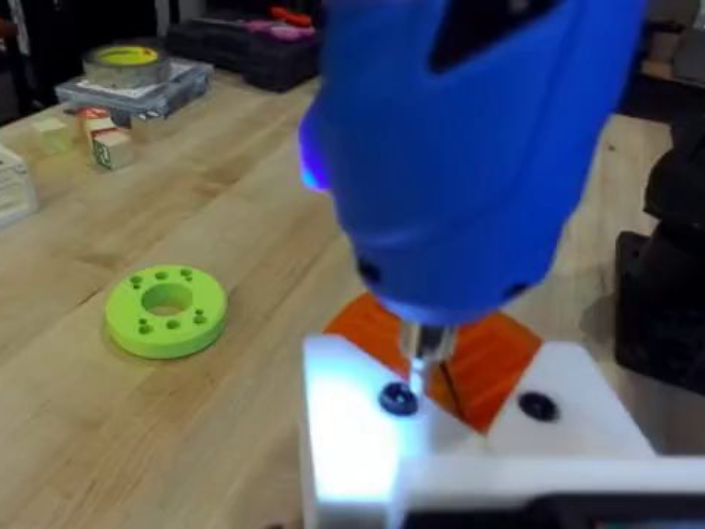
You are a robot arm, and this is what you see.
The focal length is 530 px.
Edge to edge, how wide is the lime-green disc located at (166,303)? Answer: Approx. 8.5 cm
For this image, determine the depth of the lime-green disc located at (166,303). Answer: Approx. 41.6 cm
